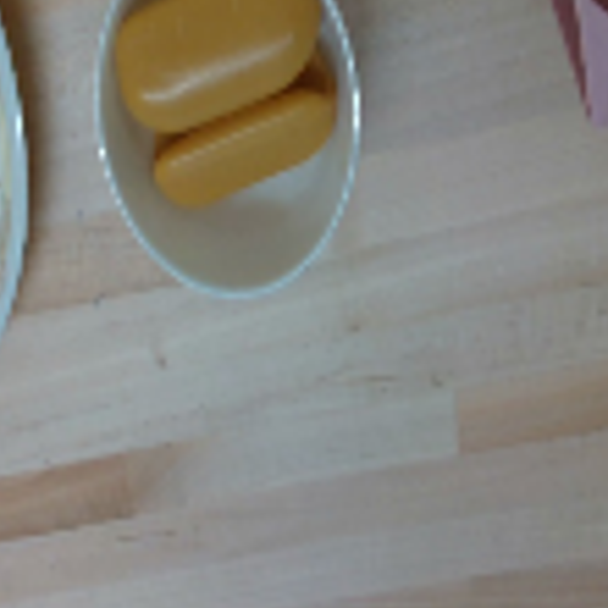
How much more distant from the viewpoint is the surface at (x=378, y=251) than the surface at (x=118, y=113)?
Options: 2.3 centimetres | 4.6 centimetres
4.6 centimetres
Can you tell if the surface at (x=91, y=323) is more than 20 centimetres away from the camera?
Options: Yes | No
Yes
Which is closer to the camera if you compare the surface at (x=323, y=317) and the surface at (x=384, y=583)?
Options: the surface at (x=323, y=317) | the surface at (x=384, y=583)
the surface at (x=323, y=317)
